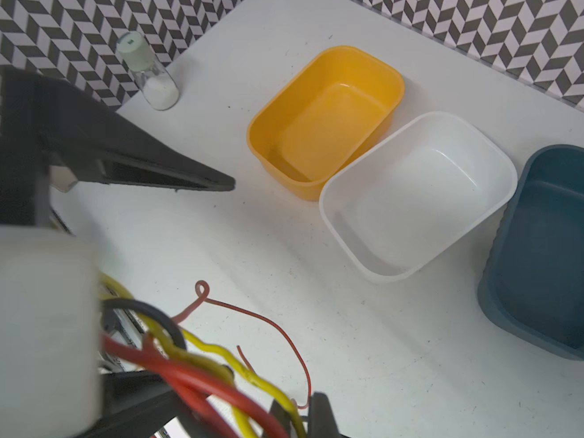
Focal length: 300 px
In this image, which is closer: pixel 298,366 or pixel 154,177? pixel 154,177
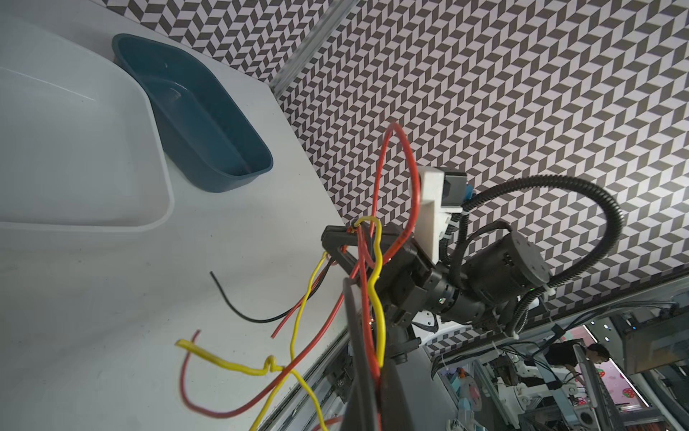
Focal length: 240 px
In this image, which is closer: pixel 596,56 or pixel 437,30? pixel 596,56
